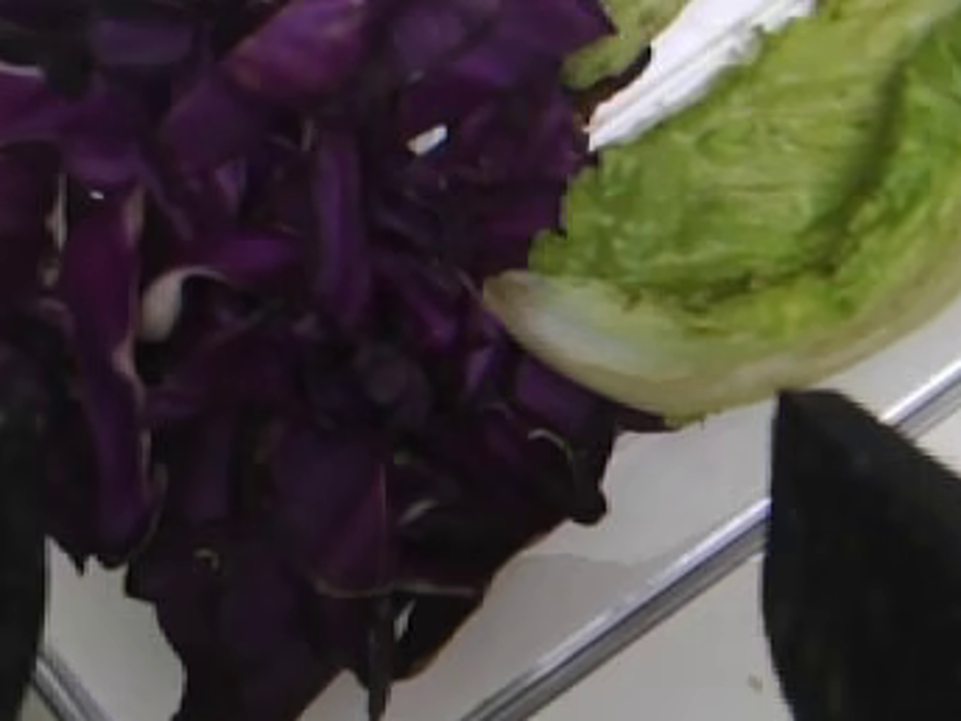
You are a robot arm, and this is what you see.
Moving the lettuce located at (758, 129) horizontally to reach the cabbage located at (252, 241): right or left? left
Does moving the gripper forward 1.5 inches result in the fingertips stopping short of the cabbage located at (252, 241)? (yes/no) Yes.
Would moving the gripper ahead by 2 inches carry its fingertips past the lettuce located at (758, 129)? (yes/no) No.
